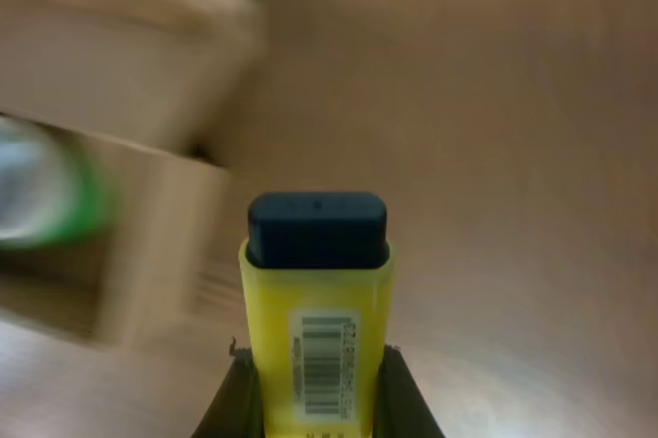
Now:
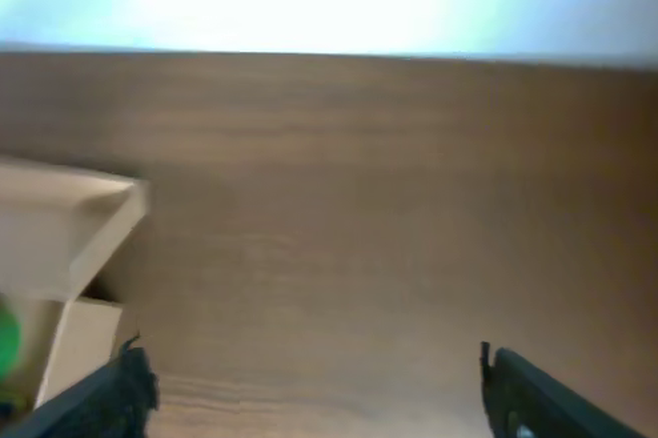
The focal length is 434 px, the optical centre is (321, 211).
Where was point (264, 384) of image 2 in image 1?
hidden
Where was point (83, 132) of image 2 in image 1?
out of view
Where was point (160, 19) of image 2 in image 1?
out of view
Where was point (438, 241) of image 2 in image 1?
out of view
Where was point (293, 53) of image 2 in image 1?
out of view
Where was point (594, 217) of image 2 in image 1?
out of view
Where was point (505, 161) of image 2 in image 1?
out of view
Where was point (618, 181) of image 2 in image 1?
out of view
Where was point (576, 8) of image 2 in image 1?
out of view
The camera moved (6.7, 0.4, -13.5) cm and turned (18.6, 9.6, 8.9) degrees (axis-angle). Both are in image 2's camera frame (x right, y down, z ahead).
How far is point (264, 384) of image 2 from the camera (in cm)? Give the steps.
Match in image 1: hidden, so can't triangulate
Depth ≈ 44.0 cm
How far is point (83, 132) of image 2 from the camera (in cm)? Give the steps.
Match in image 1: out of view, so can't triangulate
Depth ≈ 51.6 cm
